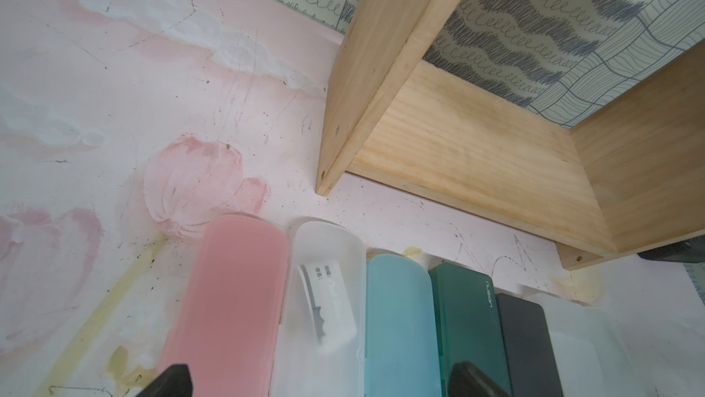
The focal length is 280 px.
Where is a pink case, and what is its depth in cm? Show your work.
Location: (223, 334)
Endpoints: (167, 339), (273, 355)
Size in pixels = √((273 - 167)² + (355 - 339)²) = 107 px
Actual size ≈ 7.9 cm
Distance from the camera = focal length · actual size / size in pixels = 280 · 7.9 / 107 = 20.7 cm
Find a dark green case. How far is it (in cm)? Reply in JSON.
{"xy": [463, 291], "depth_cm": 29.3}
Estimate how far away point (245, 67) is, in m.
0.350
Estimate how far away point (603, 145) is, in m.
0.391
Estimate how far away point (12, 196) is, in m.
0.212
